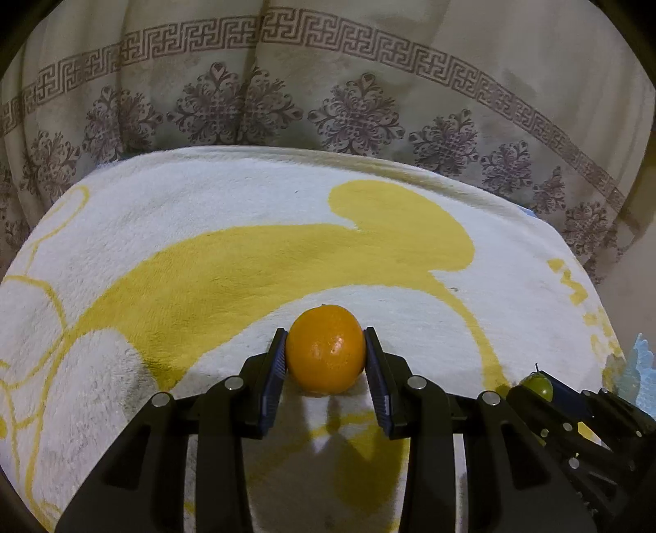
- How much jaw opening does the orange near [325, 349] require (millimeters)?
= 36
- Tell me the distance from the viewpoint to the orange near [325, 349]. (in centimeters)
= 10.0
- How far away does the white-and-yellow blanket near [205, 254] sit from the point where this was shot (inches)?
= 6.0
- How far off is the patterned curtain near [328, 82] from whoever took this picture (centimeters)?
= 25.8
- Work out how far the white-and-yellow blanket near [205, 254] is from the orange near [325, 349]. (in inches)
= 4.0
